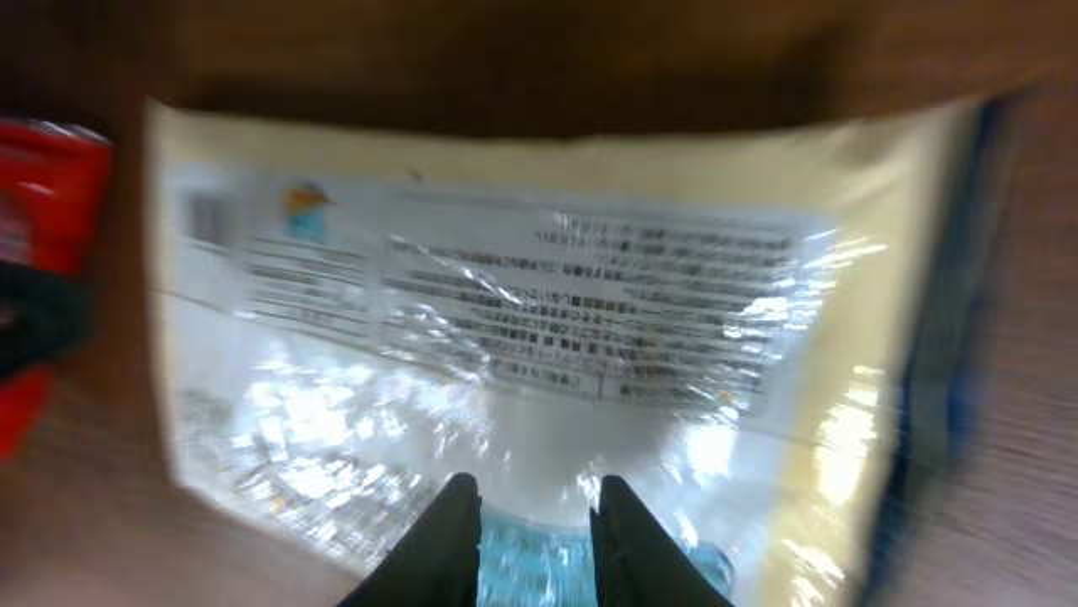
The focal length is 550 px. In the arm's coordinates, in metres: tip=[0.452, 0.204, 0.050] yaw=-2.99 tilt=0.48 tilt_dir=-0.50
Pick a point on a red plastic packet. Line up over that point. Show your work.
Red plastic packet: at (54, 154)
Spot straight below the gripper: (615, 406)
Error right in the picture ≈ -0.209 m
Error up in the picture ≈ 0.072 m
Picture right, in the arm's axes = (cos(yaw), sin(yaw)) = (cos(-2.99), sin(-2.99)) = (-0.989, -0.151)
Picture up, in the arm's axes = (-sin(yaw), cos(yaw)) = (0.151, -0.989)
Move = error right × picture right + error up × picture up = -0.209 × (-0.989, -0.151) + 0.072 × (0.151, -0.989) = (0.218, -0.040) m
Goal = tip + move = (0.452, 0.204) + (0.218, -0.040) = (0.670, 0.164) m
Distance to move = √(0.218² + (-0.040)²) = 0.222 m
Lined up before the move (within 0.02 m)? 0.222 ≥ 0.02, so no
